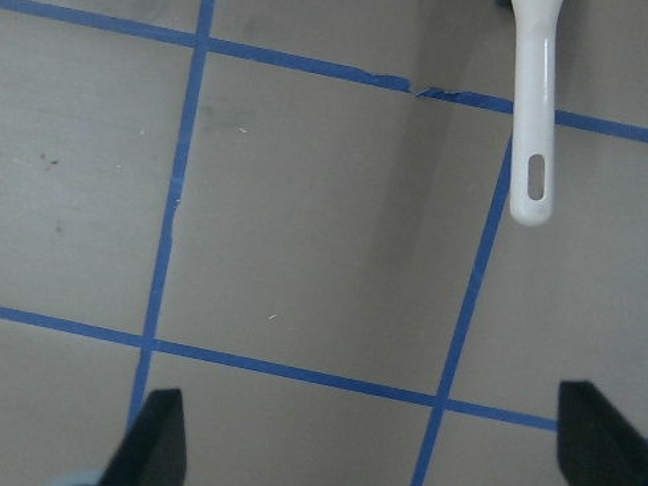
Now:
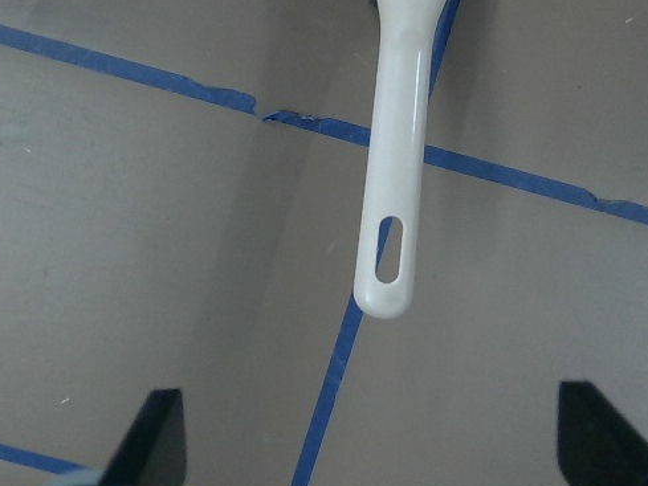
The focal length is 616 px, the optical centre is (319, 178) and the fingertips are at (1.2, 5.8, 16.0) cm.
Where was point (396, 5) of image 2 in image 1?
[529, 7]
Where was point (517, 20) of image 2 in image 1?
[605, 9]
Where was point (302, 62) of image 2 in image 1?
[445, 51]
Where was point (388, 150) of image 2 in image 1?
[531, 108]
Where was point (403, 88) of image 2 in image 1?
[537, 65]
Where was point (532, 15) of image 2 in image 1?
[616, 4]
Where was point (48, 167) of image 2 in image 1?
[258, 142]
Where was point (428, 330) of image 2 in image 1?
[545, 245]
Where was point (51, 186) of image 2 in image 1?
[260, 156]
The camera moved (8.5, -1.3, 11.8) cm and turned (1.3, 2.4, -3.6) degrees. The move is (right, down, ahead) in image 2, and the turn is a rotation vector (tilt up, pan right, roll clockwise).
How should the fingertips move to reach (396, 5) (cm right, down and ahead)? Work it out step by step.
In image 1: (529, 7)
Lens distortion: small
Corrected for the turn = (529, 7) rotated by (-1.3, -2.4, 3.6) degrees = (509, 37)
Disparity in x = 509 - 396 = 113 px
Pixels from centre = 509 - 319 = 190 px
Depth = (focal length * move right - pixels from centre * move ahead) / disparity = (616 * 8.5 - 190 * 11.8) / 113 = (5236 - 2242) / 113 = 2994 / 113 = 26.5 cm
Right of the camera = (x - centre x) * depth / focal length = (396 - 319) * 26.5 / 616 = 3.3 cm
Down from the camera = (y - centre y) * depth / focal length = (5 - 178) * 26.5 / 616 = -7.4 cm
From the fingertips = (right, down, depth) - fingertips = (3.3, -7.4, 26.5) - (1.2, 5.8, 16.0) = (2.1, -13.2, 10.5) cm
Between the fingers? no
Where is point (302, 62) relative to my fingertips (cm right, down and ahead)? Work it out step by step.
In image 1: (445, 51)
Lens distortion: small
Corrected for the turn = (445, 51) rotated by (-1.3, -2.4, 3.6) degrees = (425, 74)
Disparity in x = 425 - 302 = 123 px
Pixels from centre = 425 - 319 = 106 px
Depth = (focal length * move right - pixels from centre * move ahead) / disparity = (616 * 8.5 - 106 * 11.8) / 123 = (5236 - 1250.8) / 123 = 3985.2 / 123 = 32.4 cm
Right of the camera = (x - centre x) * depth / focal length = (302 - 319) * 32.4 / 616 = -0.9 cm
Down from the camera = (y - centre y) * depth / focal length = (62 - 178) * 32.4 / 616 = -6.1 cm
From the fingertips = (right, down, depth) - fingertips = (-0.9, -6.1, 32.4) - (1.2, 5.8, 16.0) = (-2.1, -11.9, 16.4) cm
Between the fingers? no
